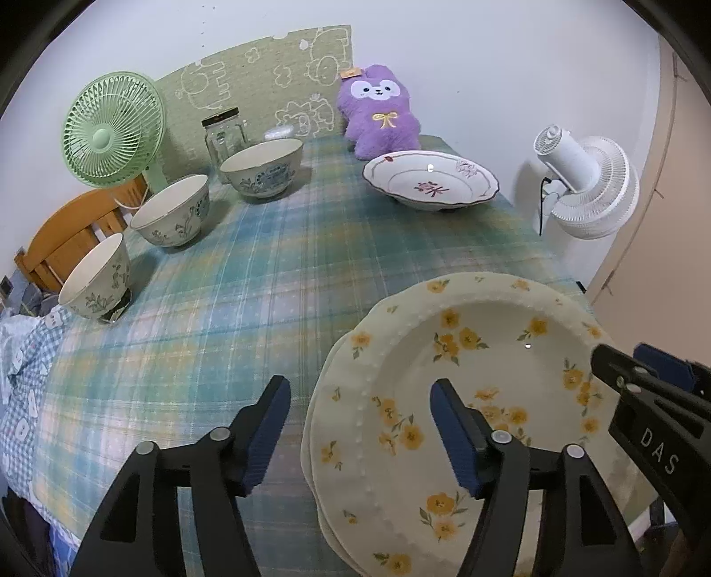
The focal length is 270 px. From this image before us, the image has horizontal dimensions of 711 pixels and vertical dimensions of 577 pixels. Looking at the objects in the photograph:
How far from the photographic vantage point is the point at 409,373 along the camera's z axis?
0.509ft

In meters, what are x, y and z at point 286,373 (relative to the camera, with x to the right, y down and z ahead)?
(-0.052, 0.046, 0.191)

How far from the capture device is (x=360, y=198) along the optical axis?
0.336 m

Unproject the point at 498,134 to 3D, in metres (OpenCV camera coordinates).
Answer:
(0.349, -0.437, 0.513)

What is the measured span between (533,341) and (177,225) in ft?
1.227

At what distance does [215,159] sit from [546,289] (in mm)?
521

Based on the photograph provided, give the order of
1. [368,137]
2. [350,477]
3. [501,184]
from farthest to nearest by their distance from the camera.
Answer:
[501,184], [368,137], [350,477]

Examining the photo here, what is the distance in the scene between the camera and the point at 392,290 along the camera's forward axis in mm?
230

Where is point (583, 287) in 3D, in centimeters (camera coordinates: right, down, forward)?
(110.6, -11.0, 100.6)

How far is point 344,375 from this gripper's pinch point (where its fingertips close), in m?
0.013

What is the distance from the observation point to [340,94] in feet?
1.277

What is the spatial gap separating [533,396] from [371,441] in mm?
107

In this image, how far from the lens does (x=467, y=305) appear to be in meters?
0.167

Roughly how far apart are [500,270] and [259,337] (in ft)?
0.740

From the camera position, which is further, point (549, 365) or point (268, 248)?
point (268, 248)

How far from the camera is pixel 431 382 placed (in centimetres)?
15.7

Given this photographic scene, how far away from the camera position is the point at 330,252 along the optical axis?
0.886 ft

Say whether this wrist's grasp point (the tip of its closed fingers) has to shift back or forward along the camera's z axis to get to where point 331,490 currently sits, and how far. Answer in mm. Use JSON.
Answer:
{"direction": "back", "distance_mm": 26}

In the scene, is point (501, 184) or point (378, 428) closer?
point (378, 428)

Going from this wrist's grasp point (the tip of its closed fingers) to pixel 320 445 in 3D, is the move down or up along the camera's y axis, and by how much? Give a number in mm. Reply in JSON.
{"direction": "down", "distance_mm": 30}

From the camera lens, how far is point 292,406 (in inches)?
6.85

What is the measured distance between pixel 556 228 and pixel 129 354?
1.142m

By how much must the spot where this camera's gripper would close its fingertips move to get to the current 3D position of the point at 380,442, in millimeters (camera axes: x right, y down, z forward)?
(11, 33, -2)

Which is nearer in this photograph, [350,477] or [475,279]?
[350,477]

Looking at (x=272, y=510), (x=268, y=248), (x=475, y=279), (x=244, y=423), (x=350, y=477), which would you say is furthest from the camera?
(x=268, y=248)

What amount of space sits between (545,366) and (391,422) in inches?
4.33

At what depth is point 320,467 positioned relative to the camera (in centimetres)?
11.2
